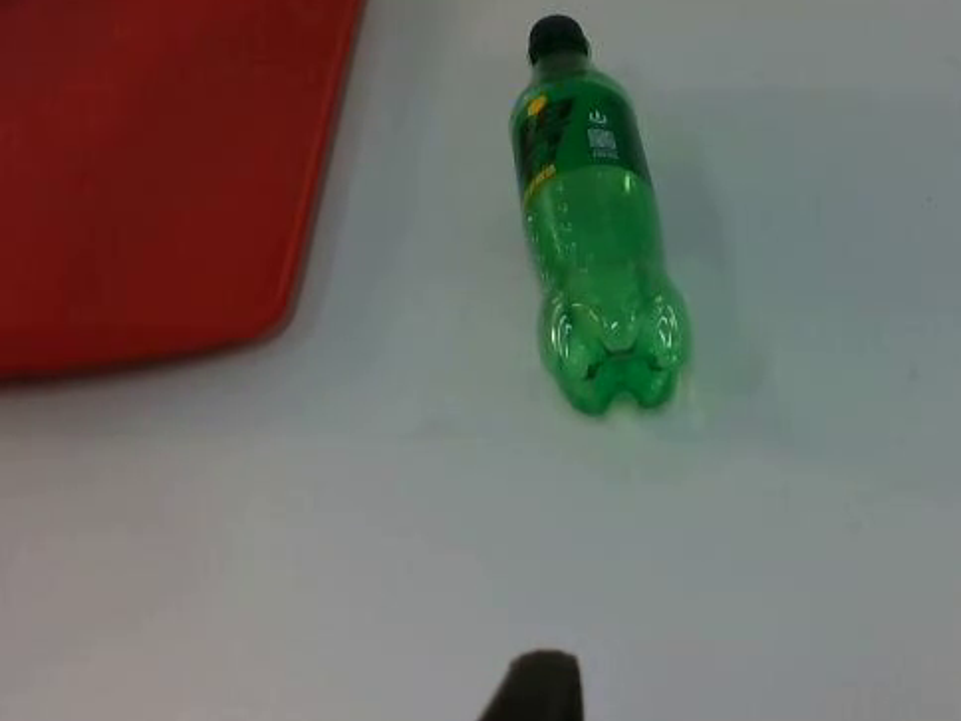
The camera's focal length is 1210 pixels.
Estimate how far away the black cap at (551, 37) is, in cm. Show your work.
Actual span ~ 2.8 cm
Edge pixels: (528, 41), (583, 33)
Apparent span = sqrt((583 - 528)**2 + (41 - 33)**2) = 56 px
Distance = focal length * actual span / apparent span = 1210 * 2.8 / 56 = 60.5 cm
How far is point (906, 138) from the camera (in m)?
0.61
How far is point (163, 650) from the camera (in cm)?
44.6
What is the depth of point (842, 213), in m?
0.58
